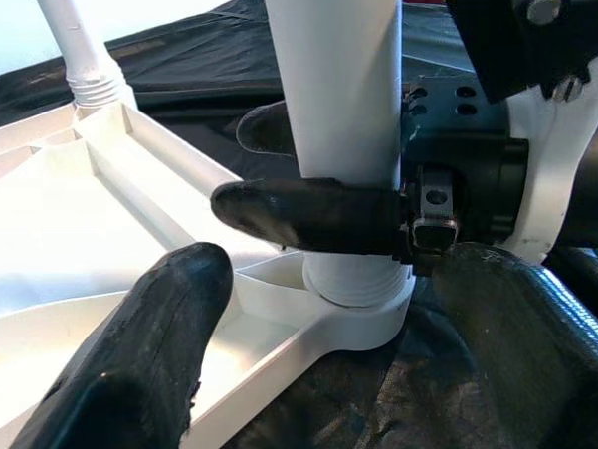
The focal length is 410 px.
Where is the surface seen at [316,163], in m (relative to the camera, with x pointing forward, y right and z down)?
(0.131, 0.006, -0.019)

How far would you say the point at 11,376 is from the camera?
17.5cm

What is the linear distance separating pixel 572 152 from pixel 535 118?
1.2 cm

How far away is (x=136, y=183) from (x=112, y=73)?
0.145 meters

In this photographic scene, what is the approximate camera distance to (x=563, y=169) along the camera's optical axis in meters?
0.100

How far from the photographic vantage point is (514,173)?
4.26 inches

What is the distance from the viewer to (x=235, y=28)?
589mm

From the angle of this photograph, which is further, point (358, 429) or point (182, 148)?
point (182, 148)

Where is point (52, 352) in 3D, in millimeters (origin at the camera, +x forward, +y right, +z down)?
(183, -110, 58)

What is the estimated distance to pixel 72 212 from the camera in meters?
0.267

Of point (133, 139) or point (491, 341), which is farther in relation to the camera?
point (133, 139)

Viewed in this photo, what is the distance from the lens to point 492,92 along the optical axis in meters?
0.095

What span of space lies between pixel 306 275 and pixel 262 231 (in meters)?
0.051

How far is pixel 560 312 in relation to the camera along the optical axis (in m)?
0.064

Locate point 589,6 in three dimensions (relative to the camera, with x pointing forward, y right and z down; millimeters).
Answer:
(72, 51, -38)

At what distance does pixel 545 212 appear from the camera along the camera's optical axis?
106 millimetres

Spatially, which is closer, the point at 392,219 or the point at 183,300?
the point at 183,300

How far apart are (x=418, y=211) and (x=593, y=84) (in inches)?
1.89

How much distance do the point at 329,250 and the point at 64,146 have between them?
25.6cm

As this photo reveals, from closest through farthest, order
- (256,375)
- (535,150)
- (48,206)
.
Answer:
(535,150)
(256,375)
(48,206)

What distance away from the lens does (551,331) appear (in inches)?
2.44

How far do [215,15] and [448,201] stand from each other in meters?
0.648

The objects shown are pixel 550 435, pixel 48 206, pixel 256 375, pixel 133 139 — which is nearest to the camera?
pixel 550 435
